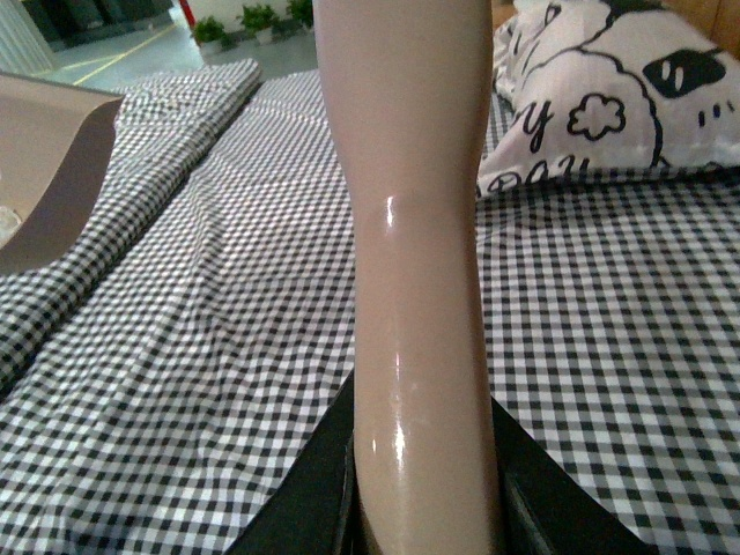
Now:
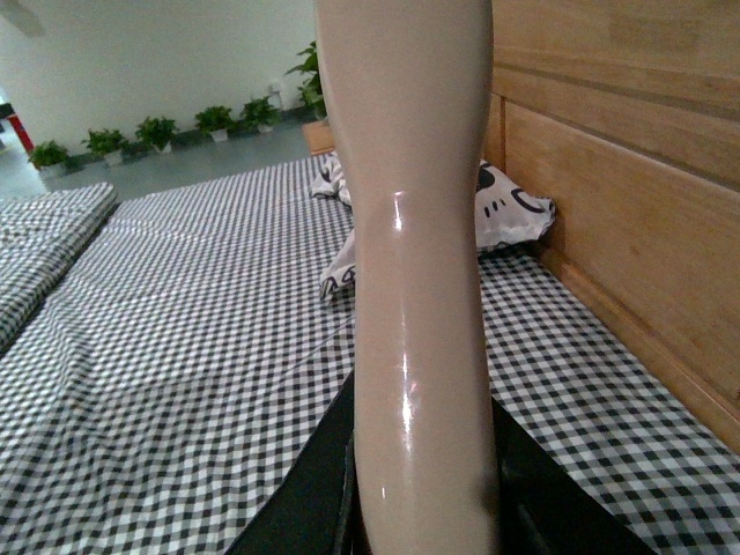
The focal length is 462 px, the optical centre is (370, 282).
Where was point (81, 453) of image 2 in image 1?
[205, 331]
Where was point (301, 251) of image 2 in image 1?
hidden
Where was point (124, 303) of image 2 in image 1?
[257, 187]
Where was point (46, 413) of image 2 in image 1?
[180, 286]
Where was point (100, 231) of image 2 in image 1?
[242, 110]
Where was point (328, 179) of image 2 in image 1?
hidden
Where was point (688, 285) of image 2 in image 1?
out of view
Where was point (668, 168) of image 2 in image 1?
out of view
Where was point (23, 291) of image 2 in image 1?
[171, 165]
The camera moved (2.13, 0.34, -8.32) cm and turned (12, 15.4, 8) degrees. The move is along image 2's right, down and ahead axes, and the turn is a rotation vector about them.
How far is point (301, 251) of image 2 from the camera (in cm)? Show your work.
Match in image 1: hidden, so can't triangulate
Depth by eye ≈ 94.6 cm
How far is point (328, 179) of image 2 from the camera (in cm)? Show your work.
Match in image 1: hidden, so can't triangulate
Depth by eye ≈ 110.6 cm
